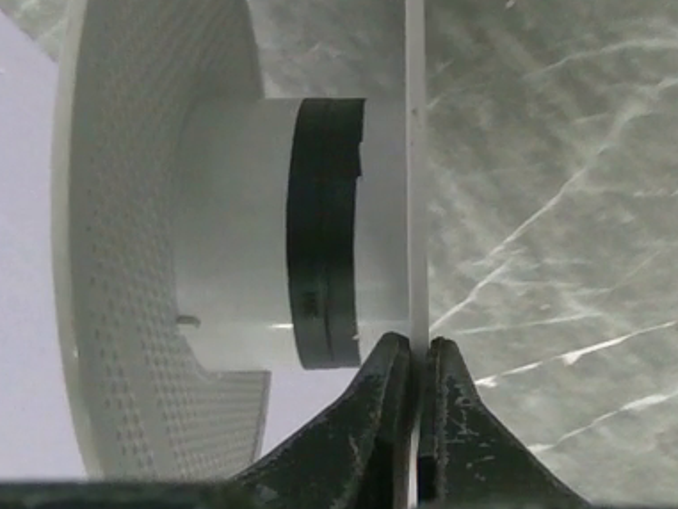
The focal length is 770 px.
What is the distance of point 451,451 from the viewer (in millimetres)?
88

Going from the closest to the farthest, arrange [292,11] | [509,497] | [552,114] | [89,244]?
[509,497] < [89,244] < [552,114] < [292,11]

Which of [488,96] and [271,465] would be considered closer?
[271,465]

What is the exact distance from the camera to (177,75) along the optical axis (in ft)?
0.60

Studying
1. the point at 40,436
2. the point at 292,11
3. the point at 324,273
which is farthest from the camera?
the point at 40,436

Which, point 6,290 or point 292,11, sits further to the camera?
point 6,290

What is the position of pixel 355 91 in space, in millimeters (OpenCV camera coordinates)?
(8, -72, 342)

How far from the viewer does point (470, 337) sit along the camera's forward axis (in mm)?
420

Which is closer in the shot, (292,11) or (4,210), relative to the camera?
(292,11)

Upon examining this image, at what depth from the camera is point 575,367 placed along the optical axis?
380 millimetres

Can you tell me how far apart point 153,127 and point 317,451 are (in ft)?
0.34

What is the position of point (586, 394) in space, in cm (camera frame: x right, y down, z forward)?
(13.1, 7.4, 39.0)

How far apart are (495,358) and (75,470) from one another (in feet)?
0.78

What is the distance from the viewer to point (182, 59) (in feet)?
0.60

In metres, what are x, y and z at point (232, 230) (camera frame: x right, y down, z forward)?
(-0.023, -0.005, 0.182)

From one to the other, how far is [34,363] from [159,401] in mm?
304

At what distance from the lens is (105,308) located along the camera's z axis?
153 mm

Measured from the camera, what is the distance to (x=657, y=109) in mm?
251

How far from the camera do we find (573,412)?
1.335 ft

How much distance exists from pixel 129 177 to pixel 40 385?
32.2 centimetres

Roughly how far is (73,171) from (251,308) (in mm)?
57

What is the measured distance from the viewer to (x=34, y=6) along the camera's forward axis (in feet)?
1.51

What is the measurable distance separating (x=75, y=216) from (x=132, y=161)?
0.078ft
